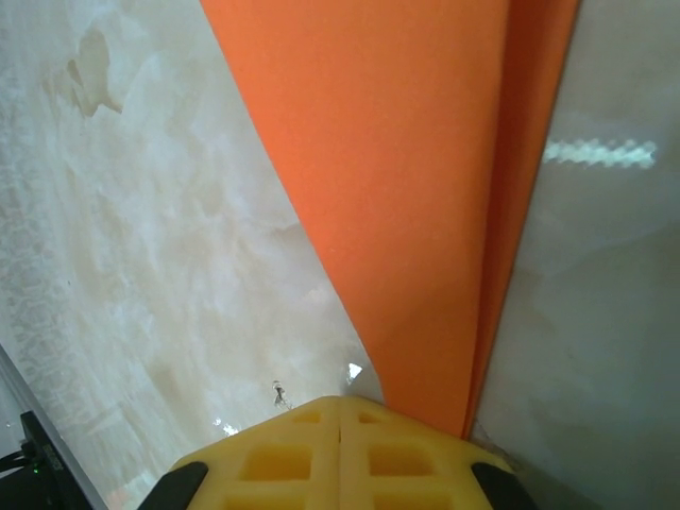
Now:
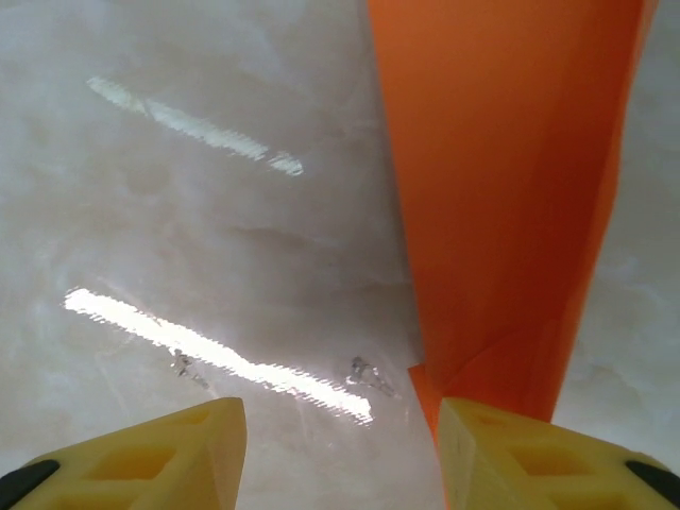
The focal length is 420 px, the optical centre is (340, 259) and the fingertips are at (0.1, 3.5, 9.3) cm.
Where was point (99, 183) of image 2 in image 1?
[190, 214]
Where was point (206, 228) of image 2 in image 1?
[257, 237]
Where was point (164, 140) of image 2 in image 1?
[210, 158]
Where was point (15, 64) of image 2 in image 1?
[137, 134]
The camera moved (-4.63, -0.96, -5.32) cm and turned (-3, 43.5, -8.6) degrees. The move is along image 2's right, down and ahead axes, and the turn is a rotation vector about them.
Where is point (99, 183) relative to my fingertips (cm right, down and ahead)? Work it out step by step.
Same point in image 1: (190, 214)
Lens distortion: small
Without the rotation = (190, 214) rotated by (3, -43.5, 8.6) degrees = (-467, 41)
Disparity in x = -467 - 99 = -566 px
Pixels from centre = -467 - 340 = -807 px
Depth = (focal length * move right - pixels from centre * move ahead) / disparity = (420 * (-4.63) - (-807) * (-5.32)) / (-566) = (-1944.6 - 4293.24) / (-566) = -6237.84 / (-566) = 11.0 cm
Right of the camera = (x - centre x) * depth / focal length = (99 - 340) * 11.0 / 420 = -6.3 cm
Down from the camera = (y - centre y) * depth / focal length = (183 - 259) * 11.0 / 420 = -2.0 cm
Offset = (right, down, depth) - fingertips = (-6.3, -2.0, 11.0) - (0.1, 3.5, 9.3) = (-6.4, -5.5, 1.7) cm
Between the fingers? no
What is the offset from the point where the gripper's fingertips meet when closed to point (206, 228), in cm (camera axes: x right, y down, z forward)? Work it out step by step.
Same point in image 1: (257, 237)
Lens distortion: small
Without the rotation = (257, 237) rotated by (3, -43.5, 8.6) degrees = (-241, 133)
Disparity in x = -241 - 206 = -447 px
Pixels from centre = -241 - 340 = -581 px
Depth = (focal length * move right - pixels from centre * move ahead) / disparity = (420 * (-4.63) - (-581) * (-5.32)) / (-447) = (-1944.6 - 3090.92) / (-447) = -5035.52 / (-447) = 11.3 cm
Right of the camera = (x - centre x) * depth / focal length = (206 - 340) * 11.3 / 420 = -3.6 cm
Down from the camera = (y - centre y) * depth / focal length = (228 - 259) * 11.3 / 420 = -0.8 cm
Offset = (right, down, depth) - fingertips = (-3.6, -0.8, 11.3) - (0.1, 3.5, 9.3) = (-3.7, -4.3, 2.0) cm
Between the fingers? no
